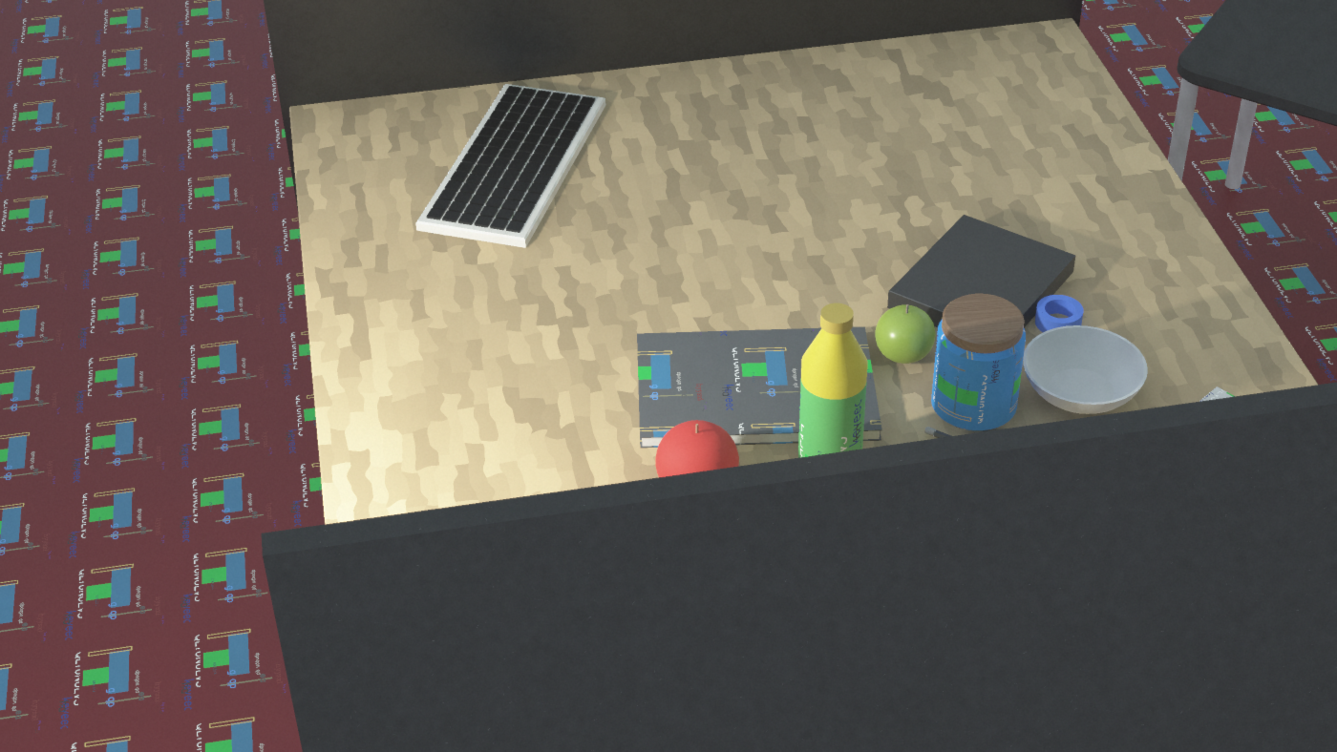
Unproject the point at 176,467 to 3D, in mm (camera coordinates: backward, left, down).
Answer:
(-3188, 773, 143)

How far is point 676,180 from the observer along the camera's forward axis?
2.361 meters

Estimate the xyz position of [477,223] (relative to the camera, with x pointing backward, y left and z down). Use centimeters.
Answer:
(-227.3, 21.4, -17.0)

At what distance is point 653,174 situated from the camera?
2372mm

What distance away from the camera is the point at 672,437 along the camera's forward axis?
75.56 inches

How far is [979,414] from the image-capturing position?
6.559 feet

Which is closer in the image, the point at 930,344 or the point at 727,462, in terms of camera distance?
the point at 727,462

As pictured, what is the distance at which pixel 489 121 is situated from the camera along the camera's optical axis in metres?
2.431

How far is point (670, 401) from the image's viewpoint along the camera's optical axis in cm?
204.1

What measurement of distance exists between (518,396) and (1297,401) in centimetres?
93.0

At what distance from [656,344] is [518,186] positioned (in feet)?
1.069

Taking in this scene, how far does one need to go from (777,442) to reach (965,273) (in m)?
0.321

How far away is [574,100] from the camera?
2.464 metres

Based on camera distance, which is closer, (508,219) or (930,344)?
(930,344)

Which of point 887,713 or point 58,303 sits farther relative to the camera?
point 58,303

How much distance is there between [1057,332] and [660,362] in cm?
40.9

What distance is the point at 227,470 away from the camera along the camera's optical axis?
10.436ft
